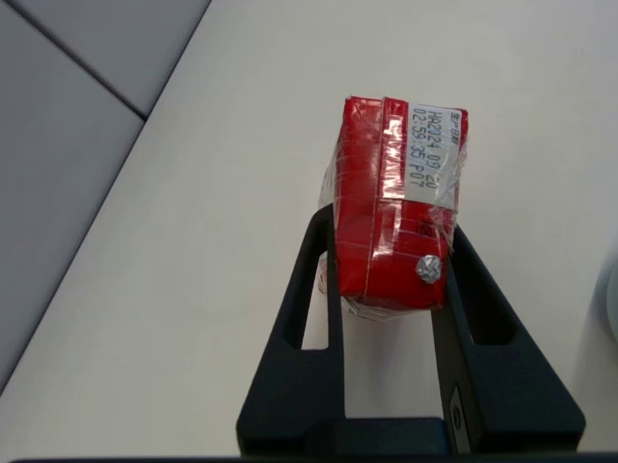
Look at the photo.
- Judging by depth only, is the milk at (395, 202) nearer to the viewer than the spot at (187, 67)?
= yes
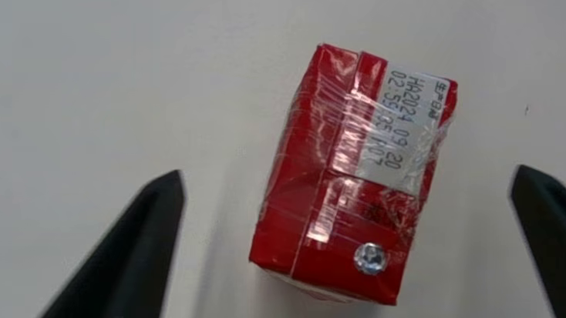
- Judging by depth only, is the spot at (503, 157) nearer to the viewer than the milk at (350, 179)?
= no
